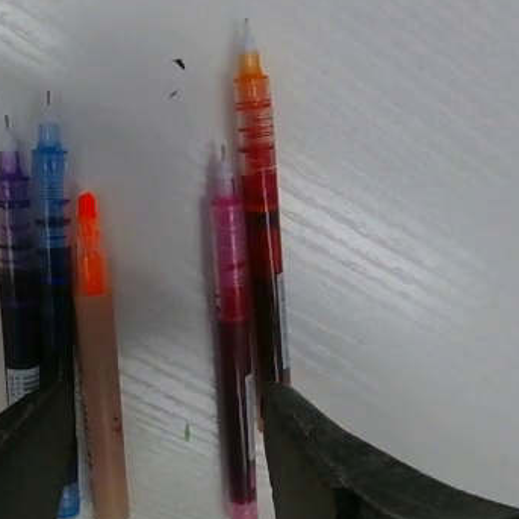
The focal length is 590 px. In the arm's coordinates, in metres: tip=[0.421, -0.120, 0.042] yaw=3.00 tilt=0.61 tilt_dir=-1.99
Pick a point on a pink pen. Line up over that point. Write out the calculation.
Pink pen: at (236, 400)
Going straight down, the gripper lands at: (152, 359)
Offset right in the picture ≈ 0.024 m
Offset up in the picture ≈ -0.012 m
Picture right, in the arm's axes = (cos(yaw), sin(yaw)) = (cos(3.00), sin(3.00)) = (-0.990, 0.141)
Picture up, in the arm's axes = (-sin(yaw), cos(yaw)) = (-0.141, -0.990)
Move = offset right × picture right + offset up × picture up = 0.024 × (-0.990, 0.141) + (-0.012) × (-0.141, -0.990) = (-0.022, 0.015) m
Goal = tip + move = (0.421, -0.120) + (-0.022, 0.015) = (0.399, -0.105) m
Length of the move = √((-0.022)² + 0.015²) = 0.027 m
Lined up before the move (within 0.02 m)? 0.027 ≥ 0.02, so no
